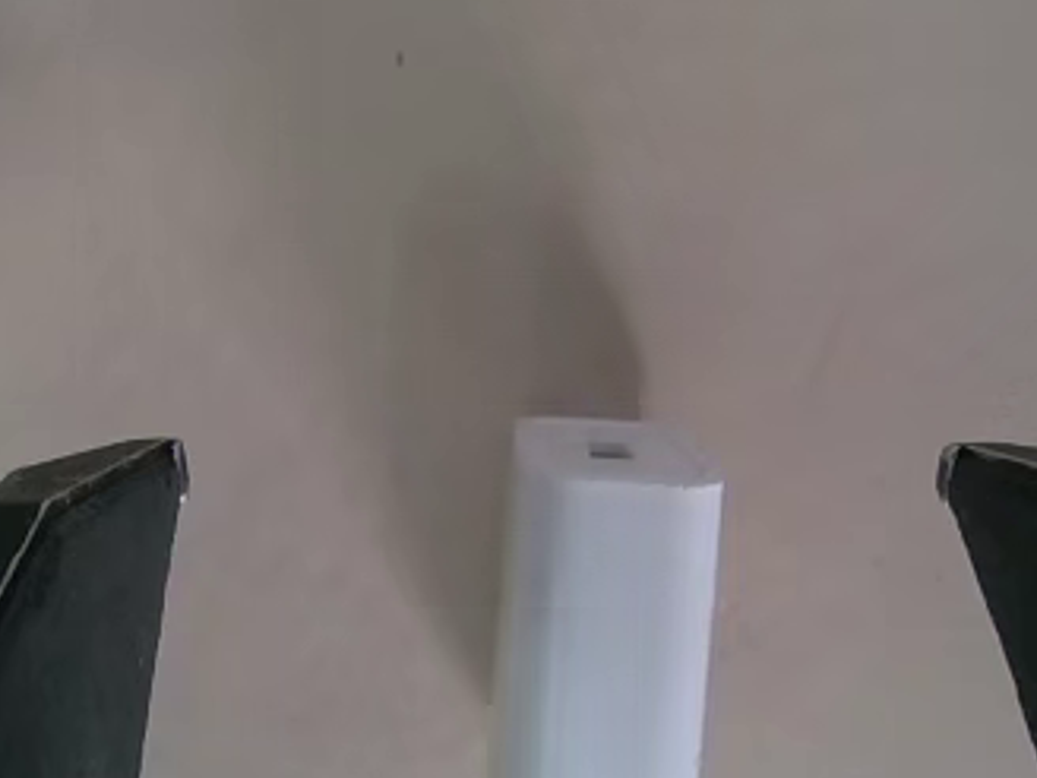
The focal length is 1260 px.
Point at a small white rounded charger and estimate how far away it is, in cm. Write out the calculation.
Pixel: (605, 643)
Edges: (493, 674), (705, 690)
Apparent size = √((705 − 493)² + (690 − 674)²) = 213 px
Real size ≈ 2.4 cm
Distance from the camera = focal length × real size / apparent size = 1260 × 2.4 / 213 = 14.2 cm
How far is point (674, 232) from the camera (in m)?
0.153
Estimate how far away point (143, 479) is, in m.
0.095
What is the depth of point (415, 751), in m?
0.163
